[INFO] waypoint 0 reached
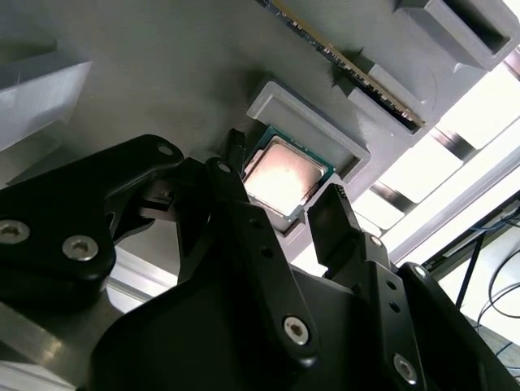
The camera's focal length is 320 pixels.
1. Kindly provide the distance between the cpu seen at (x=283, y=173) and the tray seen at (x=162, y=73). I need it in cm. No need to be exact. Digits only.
7
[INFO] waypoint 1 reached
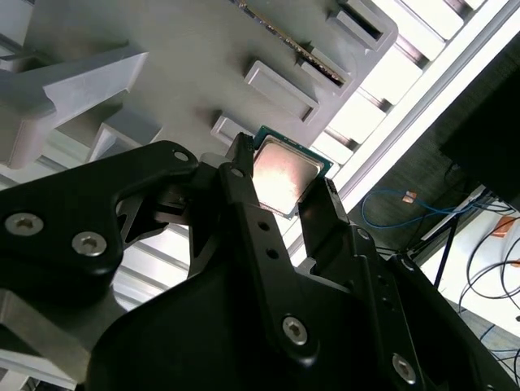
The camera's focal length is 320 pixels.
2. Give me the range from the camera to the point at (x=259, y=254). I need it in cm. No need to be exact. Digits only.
8
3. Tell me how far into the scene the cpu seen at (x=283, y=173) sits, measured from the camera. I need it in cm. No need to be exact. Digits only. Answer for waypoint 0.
15
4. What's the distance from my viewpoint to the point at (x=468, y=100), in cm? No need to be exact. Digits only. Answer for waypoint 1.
108
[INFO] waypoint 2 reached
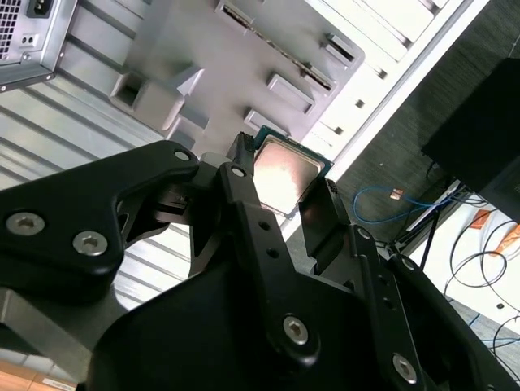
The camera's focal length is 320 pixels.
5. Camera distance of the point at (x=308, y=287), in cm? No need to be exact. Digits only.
8
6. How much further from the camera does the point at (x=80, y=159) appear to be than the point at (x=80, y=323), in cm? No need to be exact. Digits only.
35
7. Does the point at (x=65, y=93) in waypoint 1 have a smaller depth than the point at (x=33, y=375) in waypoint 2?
yes
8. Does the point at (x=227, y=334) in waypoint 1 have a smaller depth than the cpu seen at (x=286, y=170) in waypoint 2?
yes
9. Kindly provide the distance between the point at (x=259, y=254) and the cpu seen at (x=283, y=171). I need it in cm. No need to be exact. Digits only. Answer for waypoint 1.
8
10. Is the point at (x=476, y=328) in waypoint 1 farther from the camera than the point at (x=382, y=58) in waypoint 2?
yes
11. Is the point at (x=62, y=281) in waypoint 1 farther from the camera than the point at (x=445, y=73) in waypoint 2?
no
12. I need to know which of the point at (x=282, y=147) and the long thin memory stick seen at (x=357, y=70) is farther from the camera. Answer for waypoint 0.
point at (x=282, y=147)
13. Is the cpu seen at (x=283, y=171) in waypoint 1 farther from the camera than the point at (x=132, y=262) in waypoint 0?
no
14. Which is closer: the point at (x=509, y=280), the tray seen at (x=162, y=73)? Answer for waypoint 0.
tray seen at (x=162, y=73)
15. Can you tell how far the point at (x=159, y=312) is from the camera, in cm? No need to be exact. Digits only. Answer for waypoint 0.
6
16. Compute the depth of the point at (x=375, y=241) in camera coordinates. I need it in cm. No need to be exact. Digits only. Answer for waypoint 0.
12
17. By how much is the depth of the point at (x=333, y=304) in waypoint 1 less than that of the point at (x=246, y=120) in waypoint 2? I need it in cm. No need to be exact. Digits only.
29
